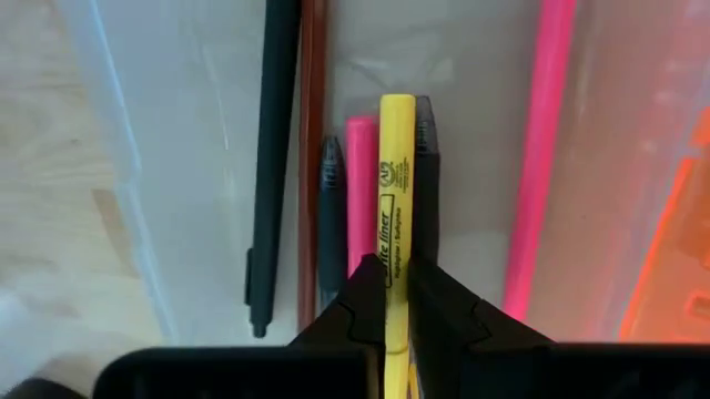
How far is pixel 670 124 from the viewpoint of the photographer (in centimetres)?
9.0

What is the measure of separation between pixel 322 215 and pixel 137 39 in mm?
90

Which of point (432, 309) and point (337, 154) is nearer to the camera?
point (432, 309)

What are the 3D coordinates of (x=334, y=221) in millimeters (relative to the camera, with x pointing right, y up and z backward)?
(-8, -6, -125)

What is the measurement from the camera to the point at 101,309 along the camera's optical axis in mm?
206

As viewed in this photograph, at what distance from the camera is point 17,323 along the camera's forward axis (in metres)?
0.246

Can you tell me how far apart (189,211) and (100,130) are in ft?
0.164

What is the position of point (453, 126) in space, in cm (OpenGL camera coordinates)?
(2.8, 2.3, -10.6)

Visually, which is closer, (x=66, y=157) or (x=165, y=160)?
(x=165, y=160)

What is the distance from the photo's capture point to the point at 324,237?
0.129m

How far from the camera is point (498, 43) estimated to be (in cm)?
9.4

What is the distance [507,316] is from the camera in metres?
0.067

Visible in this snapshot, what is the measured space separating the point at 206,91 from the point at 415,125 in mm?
75

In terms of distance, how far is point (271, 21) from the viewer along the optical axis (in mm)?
106

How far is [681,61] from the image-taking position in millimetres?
84

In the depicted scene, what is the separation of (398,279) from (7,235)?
23.8 centimetres

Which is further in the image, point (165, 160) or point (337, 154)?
point (165, 160)

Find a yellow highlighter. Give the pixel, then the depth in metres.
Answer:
[395, 211], 0.102 metres
